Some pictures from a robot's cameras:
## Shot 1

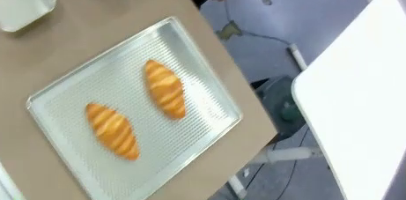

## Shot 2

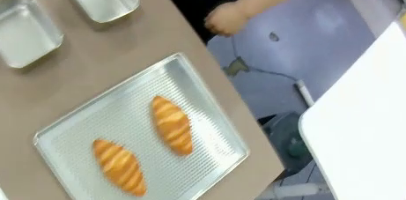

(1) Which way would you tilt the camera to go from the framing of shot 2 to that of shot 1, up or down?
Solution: Down.
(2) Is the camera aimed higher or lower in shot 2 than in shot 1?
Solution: Higher.
